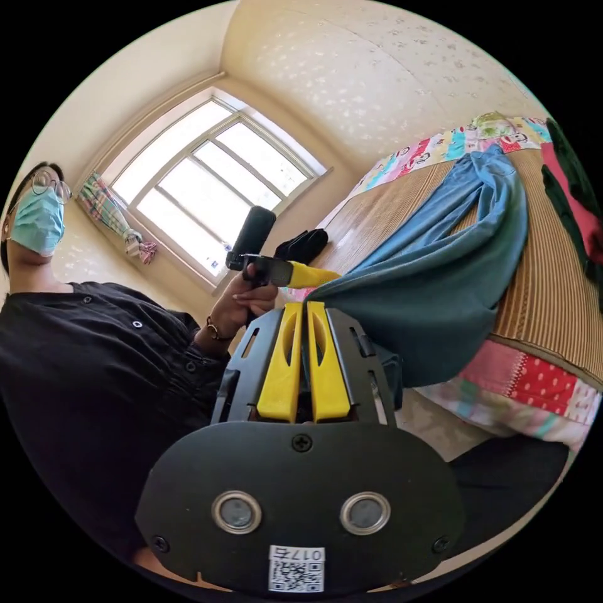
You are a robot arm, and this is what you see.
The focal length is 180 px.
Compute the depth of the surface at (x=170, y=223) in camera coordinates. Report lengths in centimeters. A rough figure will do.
123 centimeters
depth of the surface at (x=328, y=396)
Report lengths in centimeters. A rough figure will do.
6 centimeters
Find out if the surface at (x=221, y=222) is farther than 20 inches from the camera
yes
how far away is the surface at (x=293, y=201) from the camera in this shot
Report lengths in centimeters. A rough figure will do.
139 centimeters
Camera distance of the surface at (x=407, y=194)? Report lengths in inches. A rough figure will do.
19 inches
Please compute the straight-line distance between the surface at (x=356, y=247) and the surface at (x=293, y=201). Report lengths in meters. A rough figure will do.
1.15 meters
